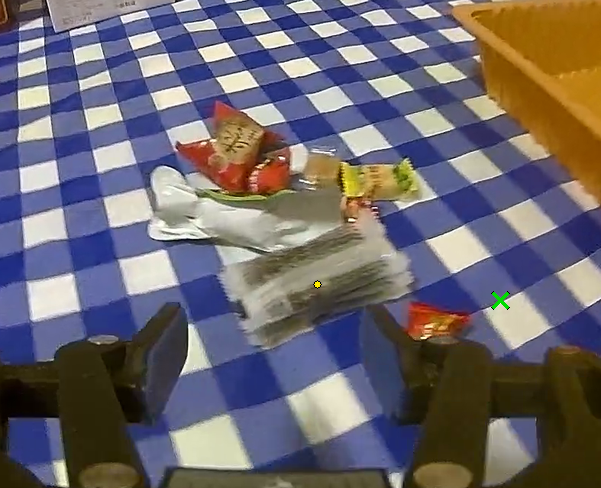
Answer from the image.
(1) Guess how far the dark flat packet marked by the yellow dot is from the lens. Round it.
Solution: About 27 cm.
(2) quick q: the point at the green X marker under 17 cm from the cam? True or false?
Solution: false
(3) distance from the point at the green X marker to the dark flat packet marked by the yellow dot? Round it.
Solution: Approximately 10 cm.
